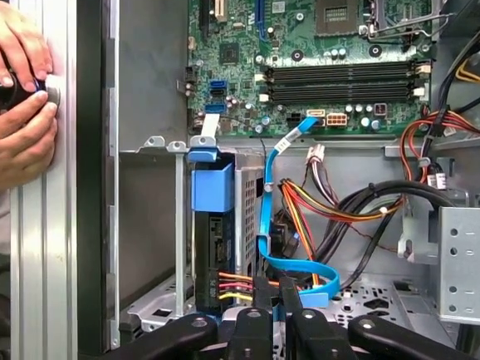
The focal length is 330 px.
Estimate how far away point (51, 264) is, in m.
0.44
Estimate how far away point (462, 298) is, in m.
0.17
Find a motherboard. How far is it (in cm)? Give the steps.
Position in the image: (294, 40)
Endpoints: (188, 48), (433, 48)
Size in the image = 433 - 188 = 245 px
True size ≈ 24.5 cm
Depth = focal length × true size / size in the image = 330 × 24.5 / 245 = 33.0 cm
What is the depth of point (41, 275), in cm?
44.0
